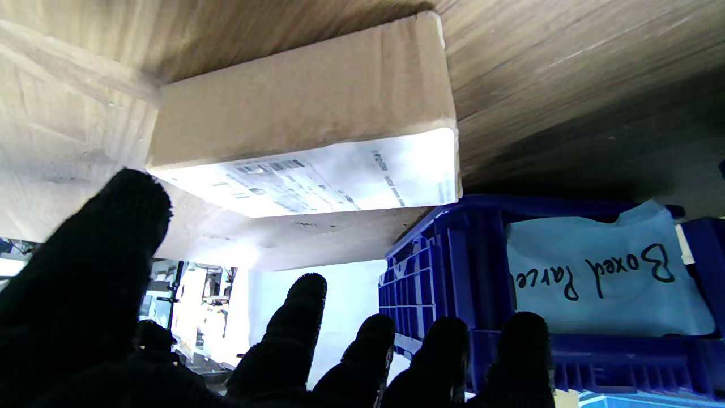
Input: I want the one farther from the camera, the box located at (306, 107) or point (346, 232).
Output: point (346, 232)
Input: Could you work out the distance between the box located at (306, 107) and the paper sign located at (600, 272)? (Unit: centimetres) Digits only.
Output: 25.7
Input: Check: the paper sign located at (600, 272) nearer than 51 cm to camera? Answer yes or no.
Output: Yes
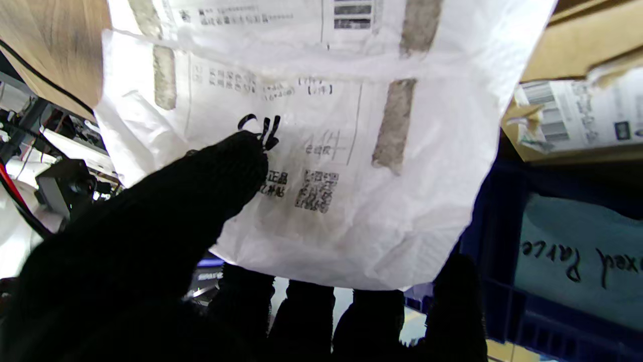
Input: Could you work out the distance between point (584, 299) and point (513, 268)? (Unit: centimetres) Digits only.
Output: 6.4
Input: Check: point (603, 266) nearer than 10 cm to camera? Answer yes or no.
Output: No
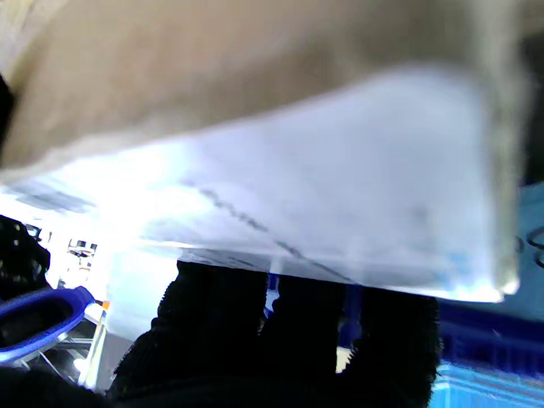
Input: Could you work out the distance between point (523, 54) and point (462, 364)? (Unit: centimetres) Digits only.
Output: 17.6
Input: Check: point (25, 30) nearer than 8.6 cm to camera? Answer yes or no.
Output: No
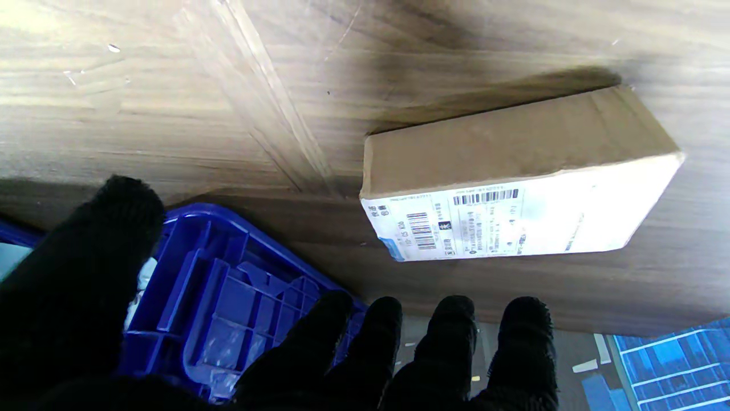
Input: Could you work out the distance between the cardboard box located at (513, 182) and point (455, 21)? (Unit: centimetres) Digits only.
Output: 7.2
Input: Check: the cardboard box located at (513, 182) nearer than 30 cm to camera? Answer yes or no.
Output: Yes
